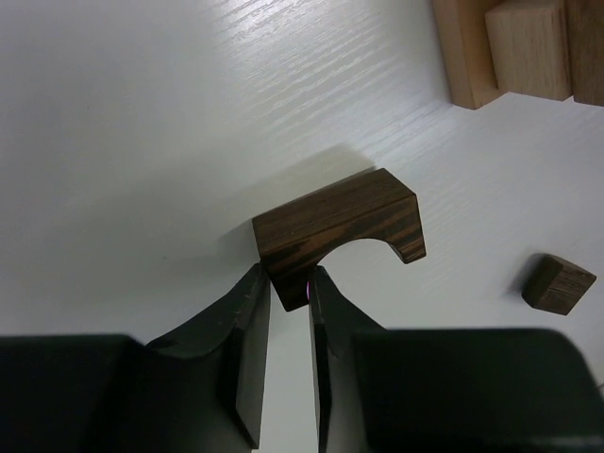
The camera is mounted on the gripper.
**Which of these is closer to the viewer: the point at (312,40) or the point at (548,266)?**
The point at (312,40).

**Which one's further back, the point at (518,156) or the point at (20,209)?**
The point at (518,156).

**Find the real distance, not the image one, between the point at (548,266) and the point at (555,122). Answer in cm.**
8.2 cm.

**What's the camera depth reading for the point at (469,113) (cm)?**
15.8 cm.

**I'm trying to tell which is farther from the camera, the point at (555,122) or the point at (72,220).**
The point at (555,122).

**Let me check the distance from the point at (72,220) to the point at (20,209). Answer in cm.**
1.5 cm.

